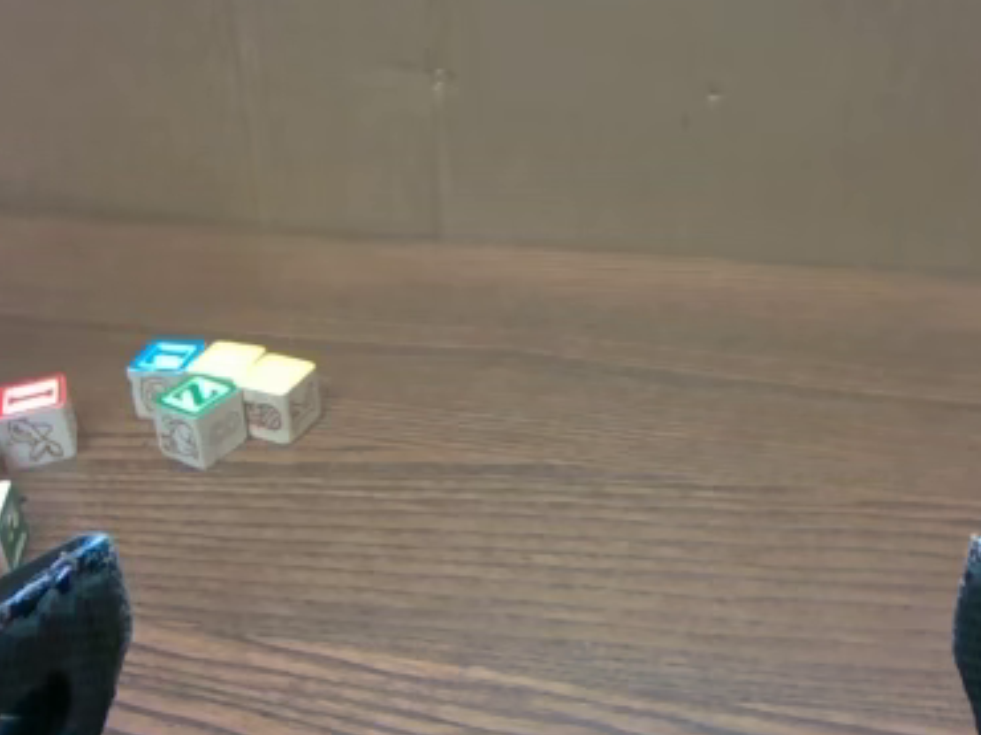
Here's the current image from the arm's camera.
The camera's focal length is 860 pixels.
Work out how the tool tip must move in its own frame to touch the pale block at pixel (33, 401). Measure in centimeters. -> The hand-frame displacement from the fingertips to the pale block at pixel (33, 401) is 23.8 centimeters to the left, 15.3 centimeters down and 26.4 centimeters forward.
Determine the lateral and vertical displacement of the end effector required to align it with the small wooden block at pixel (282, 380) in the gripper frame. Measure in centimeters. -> Move the gripper 12.6 centimeters to the left and 15.3 centimeters down.
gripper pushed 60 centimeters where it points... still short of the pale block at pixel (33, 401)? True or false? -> False
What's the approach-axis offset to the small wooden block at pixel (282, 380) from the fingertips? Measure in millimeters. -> Estimated 285 millimeters.
